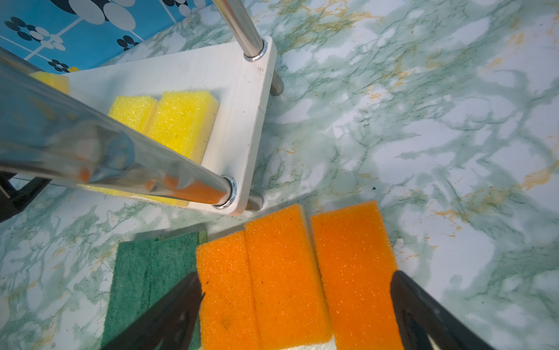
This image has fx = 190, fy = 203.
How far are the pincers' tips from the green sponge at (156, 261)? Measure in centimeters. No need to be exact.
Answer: 24 centimeters
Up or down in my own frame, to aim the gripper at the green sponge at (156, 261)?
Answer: down
